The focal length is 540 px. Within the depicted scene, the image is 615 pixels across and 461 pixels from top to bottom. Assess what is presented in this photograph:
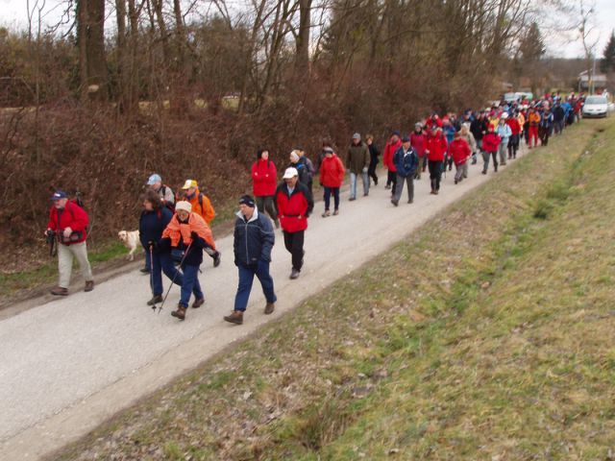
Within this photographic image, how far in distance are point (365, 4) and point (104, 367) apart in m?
20.6

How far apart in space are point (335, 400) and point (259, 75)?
15059mm

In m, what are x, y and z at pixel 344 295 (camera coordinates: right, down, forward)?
(0.55, 0.96, 8.04)

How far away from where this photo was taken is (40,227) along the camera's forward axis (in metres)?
11.1

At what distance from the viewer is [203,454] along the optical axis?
16.0 feet

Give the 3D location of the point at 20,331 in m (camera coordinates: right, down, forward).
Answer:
(-3.93, 1.39, 7.41)

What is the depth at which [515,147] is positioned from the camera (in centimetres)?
2112

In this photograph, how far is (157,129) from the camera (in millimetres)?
14117

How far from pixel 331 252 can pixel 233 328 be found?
11.8ft

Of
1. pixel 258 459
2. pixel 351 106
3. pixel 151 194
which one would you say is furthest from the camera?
pixel 351 106

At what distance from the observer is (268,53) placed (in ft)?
61.5

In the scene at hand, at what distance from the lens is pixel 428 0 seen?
94.0 ft

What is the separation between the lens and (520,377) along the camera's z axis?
514 cm

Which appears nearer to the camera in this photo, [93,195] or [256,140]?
[93,195]

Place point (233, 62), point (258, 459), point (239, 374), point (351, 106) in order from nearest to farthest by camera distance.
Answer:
point (258, 459), point (239, 374), point (233, 62), point (351, 106)

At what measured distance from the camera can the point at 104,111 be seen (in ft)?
42.0

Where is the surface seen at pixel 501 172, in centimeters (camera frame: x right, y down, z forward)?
(654, -196, 1828)

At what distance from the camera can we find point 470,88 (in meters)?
34.8

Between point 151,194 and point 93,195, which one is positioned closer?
point 151,194

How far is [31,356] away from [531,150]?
21.2 meters

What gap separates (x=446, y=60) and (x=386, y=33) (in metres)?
7.08

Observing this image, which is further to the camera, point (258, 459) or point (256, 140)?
point (256, 140)

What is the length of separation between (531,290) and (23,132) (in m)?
9.84
